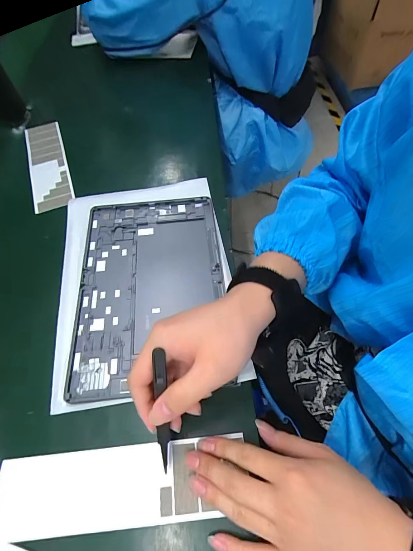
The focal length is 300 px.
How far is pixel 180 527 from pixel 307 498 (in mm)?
106

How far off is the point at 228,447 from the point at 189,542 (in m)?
0.073

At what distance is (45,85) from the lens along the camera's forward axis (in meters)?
0.687

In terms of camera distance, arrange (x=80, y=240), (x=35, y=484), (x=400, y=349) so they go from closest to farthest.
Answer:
(x=400, y=349) → (x=35, y=484) → (x=80, y=240)

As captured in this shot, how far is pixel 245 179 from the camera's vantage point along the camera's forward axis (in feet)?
2.893

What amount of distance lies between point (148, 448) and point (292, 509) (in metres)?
0.127

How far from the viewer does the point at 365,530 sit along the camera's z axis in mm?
200

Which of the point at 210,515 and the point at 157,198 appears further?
the point at 157,198

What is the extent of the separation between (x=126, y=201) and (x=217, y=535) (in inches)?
14.76

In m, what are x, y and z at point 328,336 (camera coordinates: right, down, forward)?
(0.158, 0.080, 0.384)

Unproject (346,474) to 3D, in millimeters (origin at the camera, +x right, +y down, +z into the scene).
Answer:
(106, 150, 223)

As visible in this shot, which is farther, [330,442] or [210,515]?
[330,442]

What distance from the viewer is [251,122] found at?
751 millimetres

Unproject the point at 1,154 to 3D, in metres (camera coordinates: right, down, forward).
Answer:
(-0.426, -0.252, 0.613)

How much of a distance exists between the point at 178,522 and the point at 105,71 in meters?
0.839

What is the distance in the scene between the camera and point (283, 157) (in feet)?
2.785

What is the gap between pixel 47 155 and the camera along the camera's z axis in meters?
0.492

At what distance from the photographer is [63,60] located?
62.5cm

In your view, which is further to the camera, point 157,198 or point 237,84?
point 237,84

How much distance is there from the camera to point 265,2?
1.823 ft

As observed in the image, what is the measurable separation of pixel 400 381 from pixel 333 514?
10.3 cm

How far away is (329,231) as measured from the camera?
28.4 centimetres

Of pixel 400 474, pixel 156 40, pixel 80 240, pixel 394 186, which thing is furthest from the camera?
pixel 156 40
